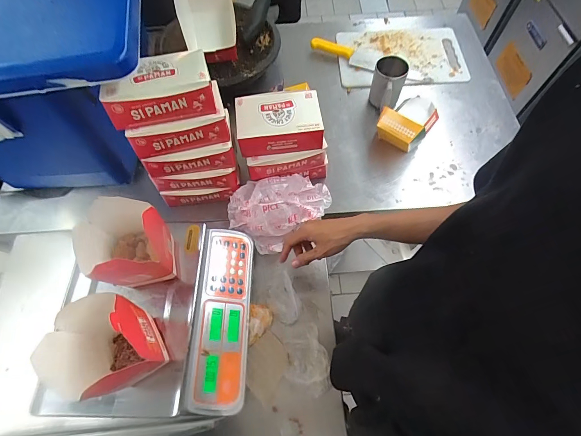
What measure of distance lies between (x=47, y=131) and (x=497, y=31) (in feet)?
5.82

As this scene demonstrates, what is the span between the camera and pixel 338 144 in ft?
2.71

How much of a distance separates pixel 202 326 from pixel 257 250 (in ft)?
0.62

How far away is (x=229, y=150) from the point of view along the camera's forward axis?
62.9cm

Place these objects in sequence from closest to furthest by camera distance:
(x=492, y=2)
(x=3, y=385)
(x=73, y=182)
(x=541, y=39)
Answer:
(x=3, y=385)
(x=73, y=182)
(x=541, y=39)
(x=492, y=2)

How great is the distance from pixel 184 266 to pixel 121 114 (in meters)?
0.28

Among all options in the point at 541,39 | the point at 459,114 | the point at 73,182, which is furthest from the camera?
the point at 541,39

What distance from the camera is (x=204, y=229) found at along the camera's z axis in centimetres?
62.2

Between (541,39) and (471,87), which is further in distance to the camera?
(541,39)

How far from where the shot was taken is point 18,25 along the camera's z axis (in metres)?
0.47

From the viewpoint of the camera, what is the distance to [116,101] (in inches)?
19.83

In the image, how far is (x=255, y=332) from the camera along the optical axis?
2.008ft

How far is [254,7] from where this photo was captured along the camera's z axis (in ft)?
2.95

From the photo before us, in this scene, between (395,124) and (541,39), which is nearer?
(395,124)

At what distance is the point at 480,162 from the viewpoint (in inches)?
31.54

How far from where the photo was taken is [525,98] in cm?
131.9

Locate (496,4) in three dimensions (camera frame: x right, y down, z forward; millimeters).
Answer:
(941, -977, 1503)

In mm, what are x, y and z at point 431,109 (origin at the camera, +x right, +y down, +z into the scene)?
(374, -288, 870)

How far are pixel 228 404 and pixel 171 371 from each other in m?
0.11

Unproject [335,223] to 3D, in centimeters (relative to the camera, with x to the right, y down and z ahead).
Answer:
(7.7, 1.0, 56.9)

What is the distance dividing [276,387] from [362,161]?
547 millimetres

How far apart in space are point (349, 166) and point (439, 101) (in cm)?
31.8

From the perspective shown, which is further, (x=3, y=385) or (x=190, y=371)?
(x=3, y=385)
